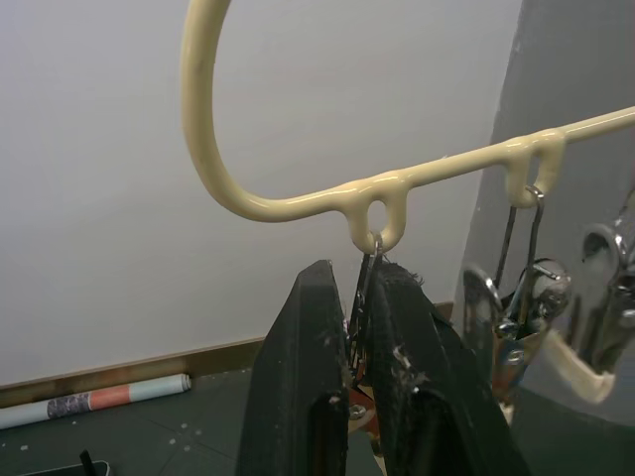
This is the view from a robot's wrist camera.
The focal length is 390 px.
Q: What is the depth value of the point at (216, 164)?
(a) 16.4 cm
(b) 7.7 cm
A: b
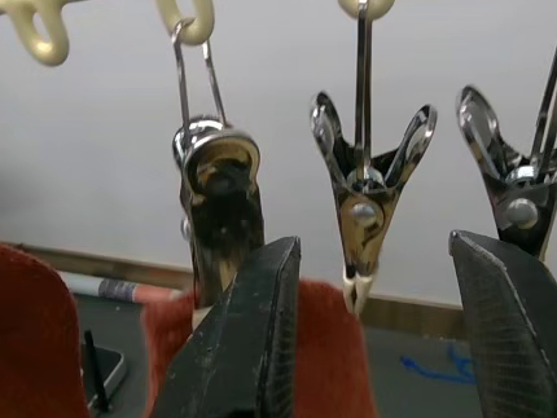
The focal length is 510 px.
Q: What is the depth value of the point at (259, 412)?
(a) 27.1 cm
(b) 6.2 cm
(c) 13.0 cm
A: b
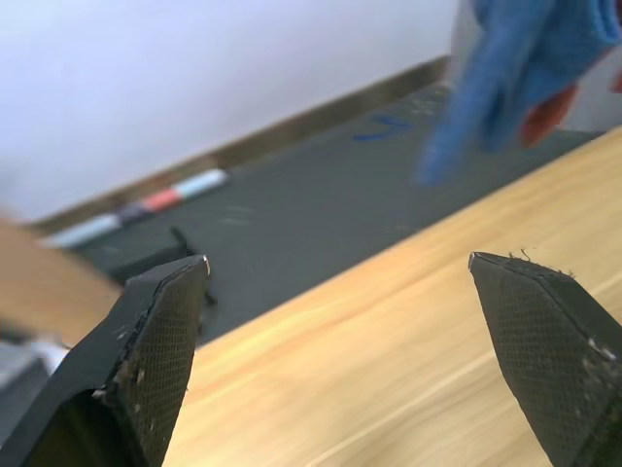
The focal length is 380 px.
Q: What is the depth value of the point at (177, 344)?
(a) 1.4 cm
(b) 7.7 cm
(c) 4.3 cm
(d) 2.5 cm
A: b
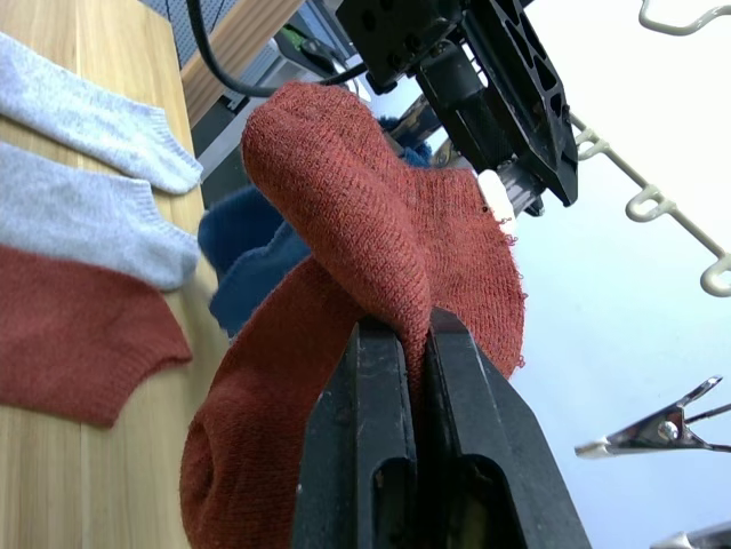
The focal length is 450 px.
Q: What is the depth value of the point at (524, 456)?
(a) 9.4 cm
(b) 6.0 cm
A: b
